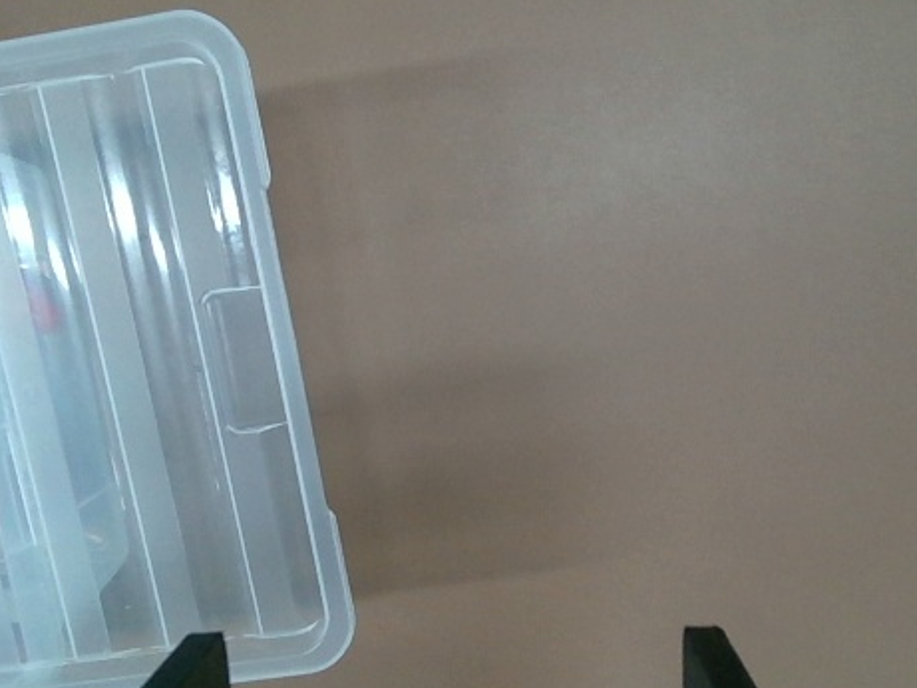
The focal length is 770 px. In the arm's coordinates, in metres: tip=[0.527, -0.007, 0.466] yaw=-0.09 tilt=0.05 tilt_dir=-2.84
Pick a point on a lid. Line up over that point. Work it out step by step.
Lid: at (168, 382)
Where the gripper would land: (513, 360)
Offset right in the image ≈ -0.225 m
Offset up in the image ≈ 0.003 m
Image right, in the arm's axes = (cos(yaw), sin(yaw)) = (cos(-0.09), sin(-0.09)) = (0.996, -0.090)
Image up, in the arm's axes = (-sin(yaw), cos(yaw)) = (0.090, 0.996)
Move = offset right * image right + offset up * image up = -0.225 * (0.996, -0.090) + 0.003 * (0.090, 0.996) = (-0.224, 0.023) m
Goal = tip + move = (0.527, -0.007) + (-0.224, 0.023) = (0.303, 0.016) m
Distance to move = sqrt((-0.224)^2 + 0.023^2) = 0.225 m
Lined up already (within 0.02 m)? 0.225 >= 0.02, so no
